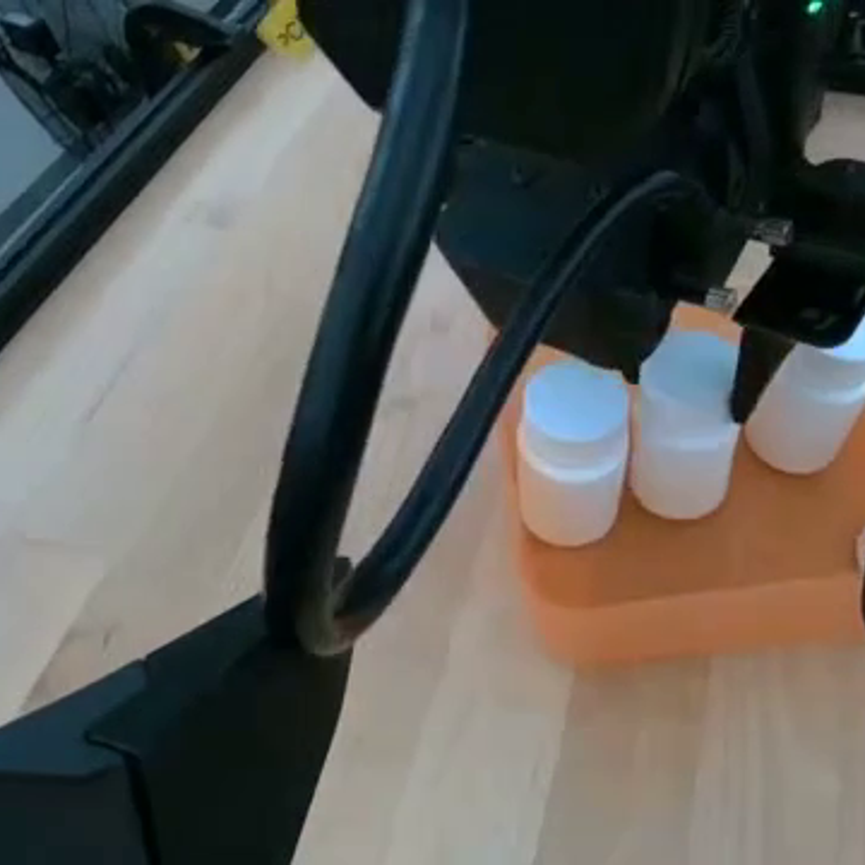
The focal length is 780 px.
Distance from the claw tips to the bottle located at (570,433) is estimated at 14.5 cm.
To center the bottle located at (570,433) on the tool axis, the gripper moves 0.2 cm right and 2.9 cm down.
